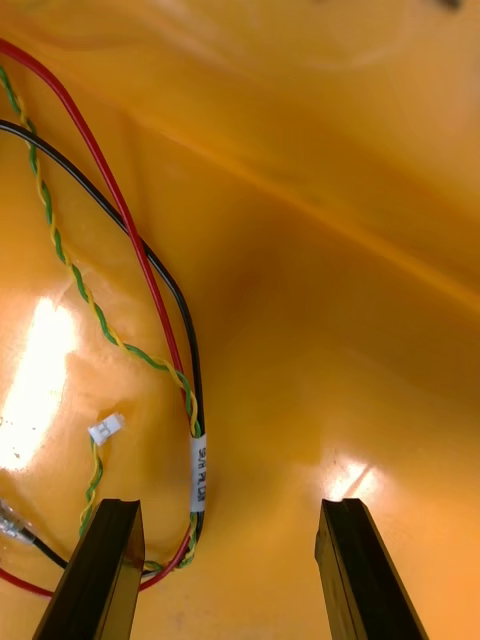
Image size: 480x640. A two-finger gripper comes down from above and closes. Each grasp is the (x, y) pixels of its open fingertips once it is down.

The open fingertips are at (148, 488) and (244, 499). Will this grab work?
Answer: Yes

